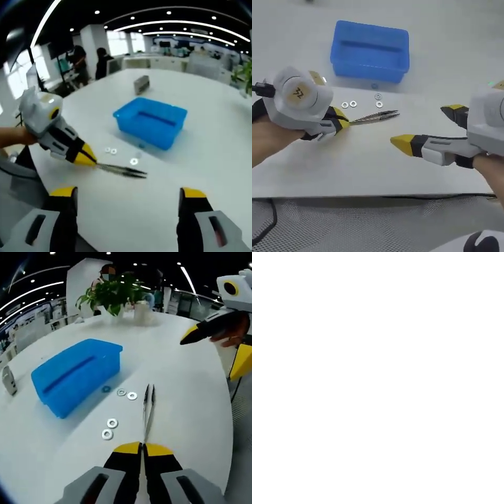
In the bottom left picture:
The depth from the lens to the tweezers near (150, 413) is 15.6 cm.
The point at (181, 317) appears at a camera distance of 110.6 cm.
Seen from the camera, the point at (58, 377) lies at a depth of 22.4 cm.
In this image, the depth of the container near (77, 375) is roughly 15.3 cm.
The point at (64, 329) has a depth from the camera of 69.1 cm.
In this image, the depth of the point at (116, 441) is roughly 12.7 cm.
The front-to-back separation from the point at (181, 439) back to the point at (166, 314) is 102.3 cm.
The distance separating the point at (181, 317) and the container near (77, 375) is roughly 142.0 cm.
